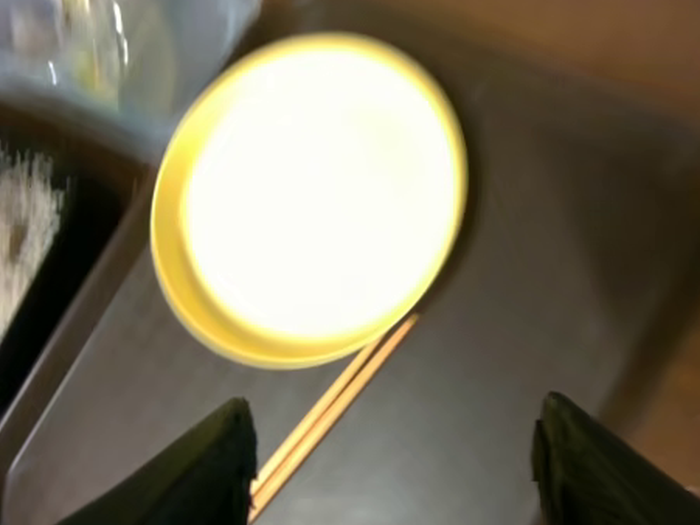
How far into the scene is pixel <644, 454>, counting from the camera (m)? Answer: 0.218 m
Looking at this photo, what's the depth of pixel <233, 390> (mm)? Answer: 292 mm
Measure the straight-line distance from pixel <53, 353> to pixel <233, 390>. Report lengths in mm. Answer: 125 mm
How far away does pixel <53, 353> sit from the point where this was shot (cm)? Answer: 32.7 cm
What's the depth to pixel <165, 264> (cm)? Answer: 30.4 cm
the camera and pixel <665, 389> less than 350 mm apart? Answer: yes
